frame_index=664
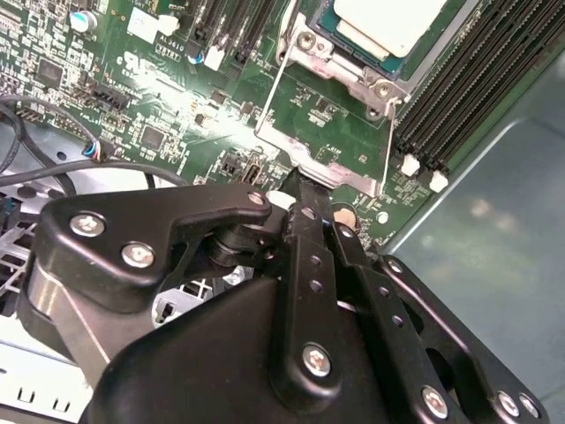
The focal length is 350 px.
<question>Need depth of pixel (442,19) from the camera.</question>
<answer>16.3cm</answer>
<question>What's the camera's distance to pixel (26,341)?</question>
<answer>17.2cm</answer>
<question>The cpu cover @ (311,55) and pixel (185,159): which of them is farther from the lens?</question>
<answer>pixel (185,159)</answer>
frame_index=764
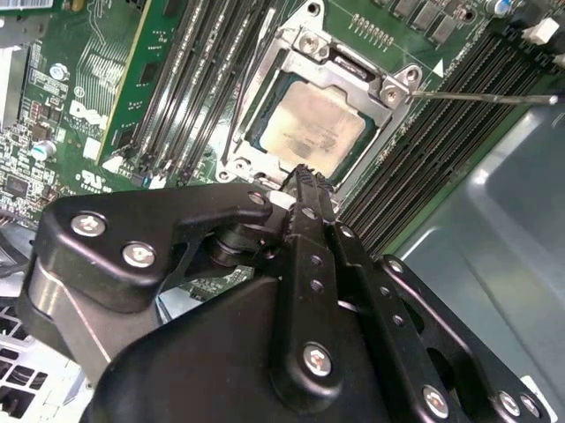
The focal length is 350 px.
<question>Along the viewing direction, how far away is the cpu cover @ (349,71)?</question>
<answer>16.2cm</answer>
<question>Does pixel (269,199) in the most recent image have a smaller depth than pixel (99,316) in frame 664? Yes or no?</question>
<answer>no</answer>
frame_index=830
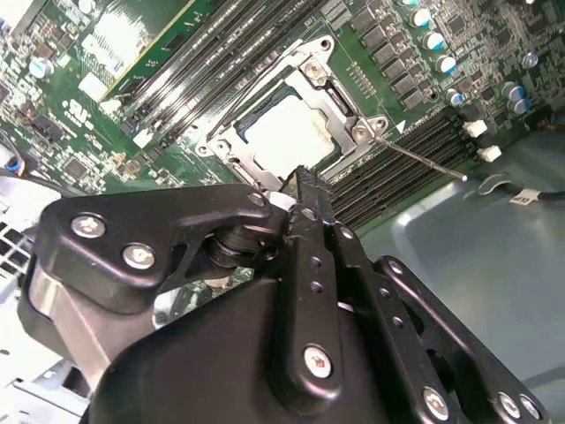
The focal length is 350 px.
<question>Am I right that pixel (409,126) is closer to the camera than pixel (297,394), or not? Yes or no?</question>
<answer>no</answer>
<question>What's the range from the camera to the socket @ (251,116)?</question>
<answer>20.2cm</answer>
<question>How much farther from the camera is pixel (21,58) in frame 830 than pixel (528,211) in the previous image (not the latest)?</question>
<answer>3.4cm</answer>
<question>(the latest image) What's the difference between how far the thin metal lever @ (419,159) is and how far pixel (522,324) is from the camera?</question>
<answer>7.1cm</answer>
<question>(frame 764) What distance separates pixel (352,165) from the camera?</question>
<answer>18.7cm</answer>
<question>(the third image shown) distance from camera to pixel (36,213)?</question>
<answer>26.1cm</answer>
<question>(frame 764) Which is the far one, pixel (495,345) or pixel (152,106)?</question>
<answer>pixel (152,106)</answer>
